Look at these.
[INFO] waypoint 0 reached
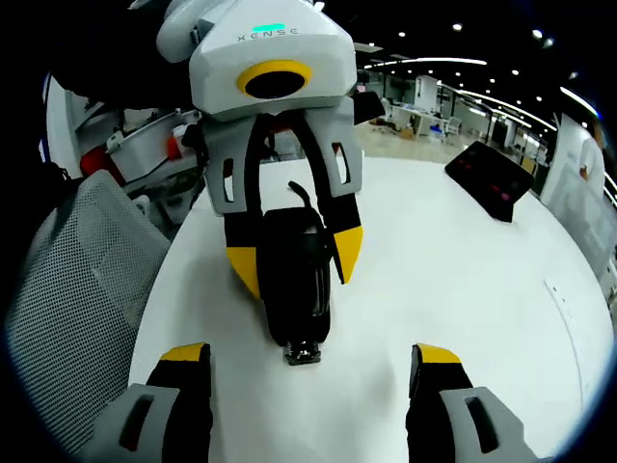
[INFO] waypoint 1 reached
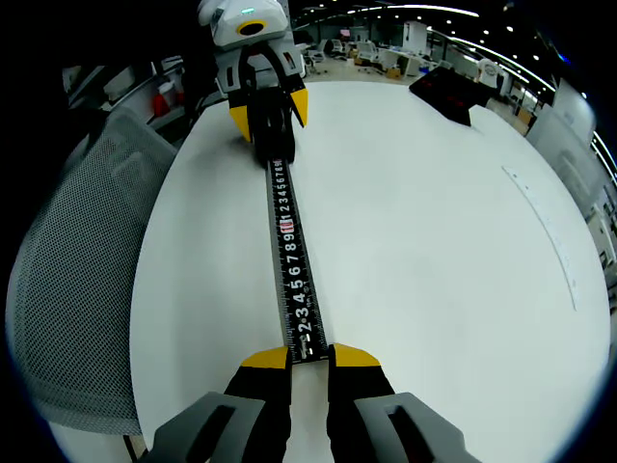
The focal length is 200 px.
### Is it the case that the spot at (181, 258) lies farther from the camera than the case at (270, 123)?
no

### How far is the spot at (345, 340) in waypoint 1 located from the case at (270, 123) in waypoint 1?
Around 9 inches, point to point.

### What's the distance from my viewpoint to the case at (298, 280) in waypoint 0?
Close to 5 inches.

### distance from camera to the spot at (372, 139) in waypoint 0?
120 inches.

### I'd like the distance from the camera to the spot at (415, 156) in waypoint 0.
I'd say 98 inches.

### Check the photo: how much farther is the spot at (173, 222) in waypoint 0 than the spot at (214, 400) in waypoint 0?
The gap is 46 inches.

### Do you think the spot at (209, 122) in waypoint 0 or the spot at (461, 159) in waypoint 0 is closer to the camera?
The nearer one is the spot at (209, 122) in waypoint 0.

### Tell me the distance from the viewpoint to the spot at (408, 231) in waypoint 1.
About 6 inches.

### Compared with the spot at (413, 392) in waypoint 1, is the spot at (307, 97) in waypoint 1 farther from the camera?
yes

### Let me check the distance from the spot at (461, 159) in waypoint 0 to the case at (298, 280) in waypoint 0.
Somewhere around 21 inches.

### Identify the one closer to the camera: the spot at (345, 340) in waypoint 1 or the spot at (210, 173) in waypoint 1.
The nearer one is the spot at (345, 340) in waypoint 1.

